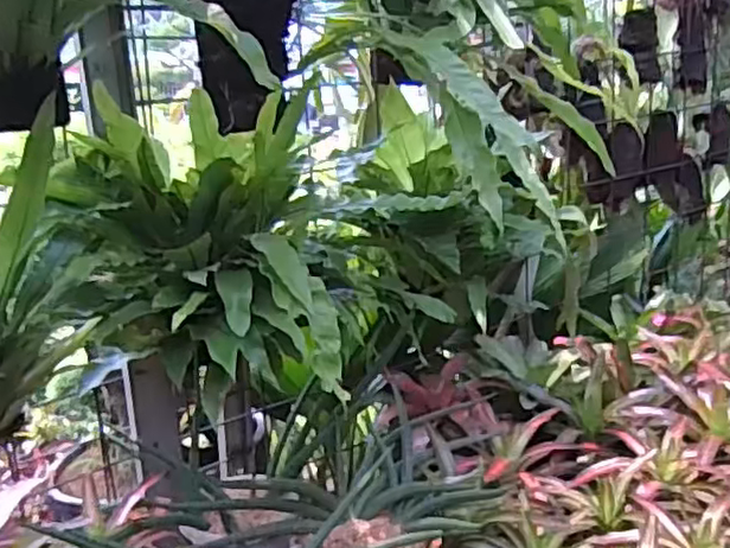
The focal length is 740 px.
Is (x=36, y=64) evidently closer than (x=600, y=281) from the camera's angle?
Yes

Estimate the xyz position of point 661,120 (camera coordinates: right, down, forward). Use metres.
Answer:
(0.813, -0.420, 2.029)

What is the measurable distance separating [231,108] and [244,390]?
0.643 metres

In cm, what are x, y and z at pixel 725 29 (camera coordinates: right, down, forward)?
(107.9, -73.2, 221.5)

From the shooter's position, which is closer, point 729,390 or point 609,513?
point 609,513

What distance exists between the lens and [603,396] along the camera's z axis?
149.7 centimetres

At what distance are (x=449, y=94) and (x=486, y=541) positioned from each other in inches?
26.18

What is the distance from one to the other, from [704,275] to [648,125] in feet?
2.245

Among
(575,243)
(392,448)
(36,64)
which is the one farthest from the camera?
(575,243)

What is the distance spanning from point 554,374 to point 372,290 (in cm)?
58.2

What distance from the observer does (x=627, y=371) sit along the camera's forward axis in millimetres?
1634

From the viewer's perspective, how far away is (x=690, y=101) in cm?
215.7

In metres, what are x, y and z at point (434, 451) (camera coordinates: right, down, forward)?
(0.119, 0.305, 1.274)

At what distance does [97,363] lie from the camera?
46.12 inches

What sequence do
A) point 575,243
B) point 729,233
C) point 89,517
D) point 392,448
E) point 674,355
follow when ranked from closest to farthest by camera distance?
1. point 89,517
2. point 392,448
3. point 674,355
4. point 575,243
5. point 729,233

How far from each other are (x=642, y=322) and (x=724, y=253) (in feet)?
2.481

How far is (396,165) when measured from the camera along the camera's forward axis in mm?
1401

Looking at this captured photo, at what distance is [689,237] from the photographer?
2.361 meters

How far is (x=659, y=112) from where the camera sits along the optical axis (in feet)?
6.606

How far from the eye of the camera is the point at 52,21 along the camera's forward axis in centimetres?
98.4

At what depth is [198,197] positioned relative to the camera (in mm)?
1100

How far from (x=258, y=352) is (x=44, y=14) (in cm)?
53.7

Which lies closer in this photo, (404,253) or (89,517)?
(89,517)
